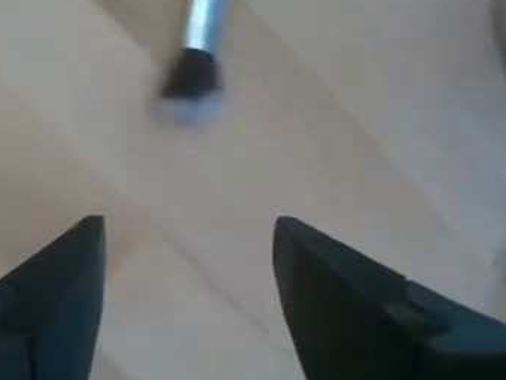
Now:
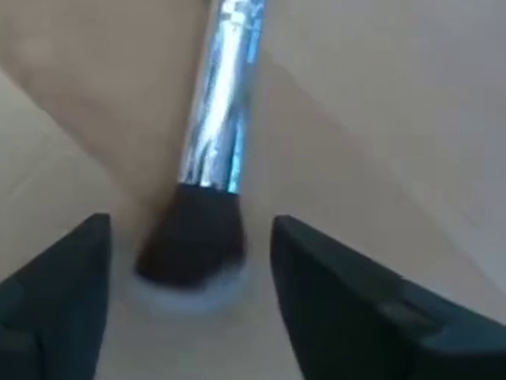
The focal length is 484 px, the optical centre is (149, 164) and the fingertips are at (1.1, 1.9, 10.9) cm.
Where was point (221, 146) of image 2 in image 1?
[205, 27]
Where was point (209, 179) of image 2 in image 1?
[199, 44]
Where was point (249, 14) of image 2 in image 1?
out of view
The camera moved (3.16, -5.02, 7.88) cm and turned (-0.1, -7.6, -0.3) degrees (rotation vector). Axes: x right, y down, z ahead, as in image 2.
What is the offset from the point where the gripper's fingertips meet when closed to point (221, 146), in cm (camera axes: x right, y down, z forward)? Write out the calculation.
In image 1: (205, 27)
Lens distortion: small
Corrected for the turn = (205, 27) rotated by (0.1, 7.6, 0.3) degrees = (272, 23)
Disparity in y = 23 - 146 = -123 px
Pixels from centre = 23 - 164 = -141 px
Depth = (focal length * move down - pixels from centre * move ahead) / disparity = (484 * (-5.02) - (-141) * 7.88) / (-123) = (-2429.68 - (-1111.08)) / (-123) = -1318.6 / (-123) = 10.7 cm
Right of the camera = (x - centre x) * depth / focal length = (221 - 149) * 10.7 / 484 = 1.6 cm
Down from the camera = (y - centre y) * depth / focal length = (146 - 164) * 10.7 / 484 = -0.4 cm
From the fingertips = (right, down, depth) - fingertips = (1.6, -0.4, 10.7) - (1.1, 1.9, 10.9) = (0.5, -2.3, -0.2) cm
Between the fingers? no
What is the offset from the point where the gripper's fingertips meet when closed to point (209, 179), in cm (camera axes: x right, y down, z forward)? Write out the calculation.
In image 1: (199, 44)
Lens distortion: small
Corrected for the turn = (199, 44) rotated by (0.1, 7.6, 0.3) degrees = (266, 41)
Disparity in y = 41 - 179 = -138 px
Pixels from centre = 41 - 164 = -123 px
Depth = (focal length * move down - pixels from centre * move ahead) / disparity = (484 * (-5.02) - (-123) * 7.88) / (-138) = (-2429.68 - (-969.24)) / (-138) = -1460.44 / (-138) = 10.6 cm
Right of the camera = (x - centre x) * depth / focal length = (209 - 149) * 10.6 / 484 = 1.3 cm
Down from the camera = (y - centre y) * depth / focal length = (179 - 164) * 10.6 / 484 = 0.3 cm
From the fingertips = (right, down, depth) - fingertips = (1.3, 0.3, 10.6) - (1.1, 1.9, 10.9) = (0.2, -1.6, -0.3) cm
Between the fingers? maybe
